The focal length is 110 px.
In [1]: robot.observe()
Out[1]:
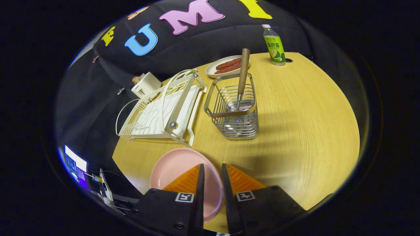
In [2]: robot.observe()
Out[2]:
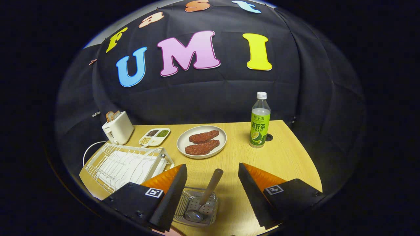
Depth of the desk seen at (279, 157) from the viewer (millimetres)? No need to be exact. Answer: Looks like 281 mm.
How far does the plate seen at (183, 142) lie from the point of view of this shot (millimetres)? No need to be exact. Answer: Estimated at 415 mm.
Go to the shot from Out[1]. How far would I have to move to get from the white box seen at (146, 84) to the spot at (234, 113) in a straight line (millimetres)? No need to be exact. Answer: 575 mm or so.
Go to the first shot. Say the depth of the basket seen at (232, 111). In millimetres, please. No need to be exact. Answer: The basket seen at (232, 111) sits about 153 mm away.
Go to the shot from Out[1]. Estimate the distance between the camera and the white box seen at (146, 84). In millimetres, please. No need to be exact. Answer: Somewhere near 491 mm.
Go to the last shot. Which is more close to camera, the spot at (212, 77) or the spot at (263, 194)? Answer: The spot at (263, 194) is closest.
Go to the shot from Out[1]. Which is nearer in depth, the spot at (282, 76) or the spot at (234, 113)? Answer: The spot at (234, 113) is closest.
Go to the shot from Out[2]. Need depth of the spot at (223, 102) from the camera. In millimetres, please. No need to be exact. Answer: Looks like 595 mm.
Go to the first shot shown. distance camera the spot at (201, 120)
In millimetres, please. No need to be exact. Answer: It's about 293 mm away.
